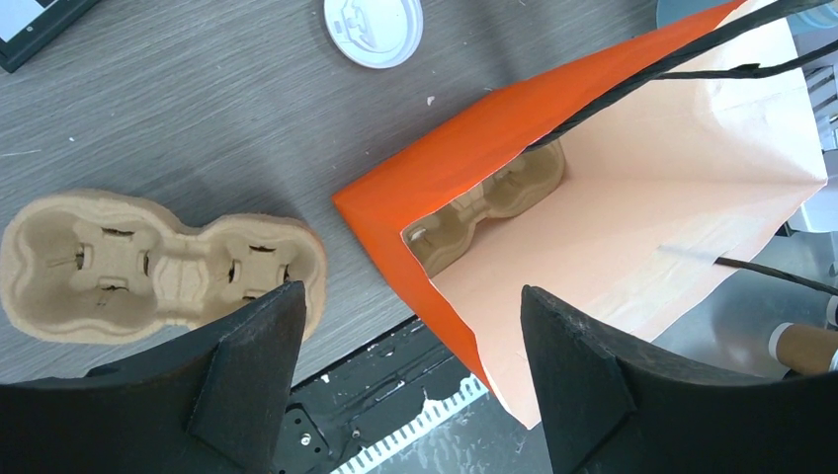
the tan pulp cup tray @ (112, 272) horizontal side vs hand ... left
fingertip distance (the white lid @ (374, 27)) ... 324 mm
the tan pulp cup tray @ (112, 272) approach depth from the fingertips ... 113 mm
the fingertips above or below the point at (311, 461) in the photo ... above
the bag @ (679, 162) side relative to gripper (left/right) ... right
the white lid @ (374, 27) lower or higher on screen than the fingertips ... higher
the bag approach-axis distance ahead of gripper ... 149 mm
